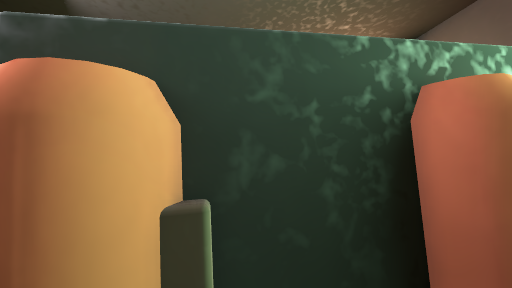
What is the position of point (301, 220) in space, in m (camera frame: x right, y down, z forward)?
(0.066, 0.110, 0.308)

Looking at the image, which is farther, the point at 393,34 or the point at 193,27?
the point at 393,34

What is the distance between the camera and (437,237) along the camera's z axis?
33.1 centimetres

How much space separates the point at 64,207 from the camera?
0.598 feet

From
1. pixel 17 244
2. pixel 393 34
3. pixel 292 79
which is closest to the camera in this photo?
pixel 17 244

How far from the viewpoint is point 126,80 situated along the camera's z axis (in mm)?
240

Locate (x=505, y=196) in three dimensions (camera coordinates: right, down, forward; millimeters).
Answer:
(339, 71, 291)

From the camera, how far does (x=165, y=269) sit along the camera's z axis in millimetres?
233

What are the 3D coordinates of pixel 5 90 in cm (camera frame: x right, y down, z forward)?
(-22.2, -4.7, 18.9)

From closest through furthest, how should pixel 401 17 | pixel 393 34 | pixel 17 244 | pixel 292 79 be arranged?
pixel 17 244
pixel 292 79
pixel 401 17
pixel 393 34

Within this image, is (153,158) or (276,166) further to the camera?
(276,166)

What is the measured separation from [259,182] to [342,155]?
137mm

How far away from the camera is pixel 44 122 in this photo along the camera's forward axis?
18.3 centimetres

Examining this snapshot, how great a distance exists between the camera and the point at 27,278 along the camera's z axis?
0.557 ft

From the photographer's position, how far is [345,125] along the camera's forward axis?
0.34 meters

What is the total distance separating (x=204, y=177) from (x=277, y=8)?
223.4cm

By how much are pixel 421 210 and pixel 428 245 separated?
54 mm

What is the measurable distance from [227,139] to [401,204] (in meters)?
0.29

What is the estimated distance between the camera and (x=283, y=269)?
0.974ft

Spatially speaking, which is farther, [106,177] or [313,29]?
[313,29]

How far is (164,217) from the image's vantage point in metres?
0.24

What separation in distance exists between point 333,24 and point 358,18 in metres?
0.25

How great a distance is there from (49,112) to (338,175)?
344 millimetres
